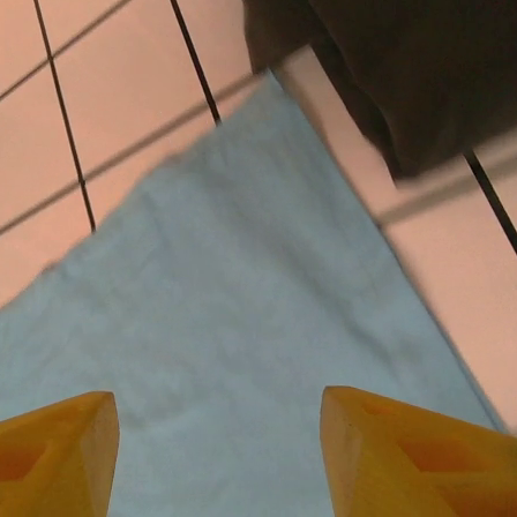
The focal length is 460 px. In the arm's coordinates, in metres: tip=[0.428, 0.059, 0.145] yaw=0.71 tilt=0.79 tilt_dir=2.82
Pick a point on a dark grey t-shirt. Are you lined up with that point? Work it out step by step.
Dark grey t-shirt: pixel (439, 44)
Spot straight below the gripper: (349, 368)
Offset right in the picture ≈ 0.050 m
Offset up in the picture ≈ 0.126 m
Picture right, in the arm's axes = (cos(yaw), sin(yaw)) = (cos(0.71), sin(0.71)) = (0.758, 0.652)
Picture up, in the arm's axes = (-sin(yaw), cos(yaw)) = (-0.652, 0.758)
Move = offset right × picture right + offset up × picture up = 0.050 × (0.758, 0.652) + 0.126 × (-0.652, 0.758) = (-0.044, 0.128) m
New position = tip + move = (0.428, 0.059) + (-0.044, 0.128) = (0.384, 0.187) m
Length of the move = √((-0.044)² + 0.128²) = 0.135 m
Lined up (within 0.02 m)? 0.135 ≥ 0.02, so no
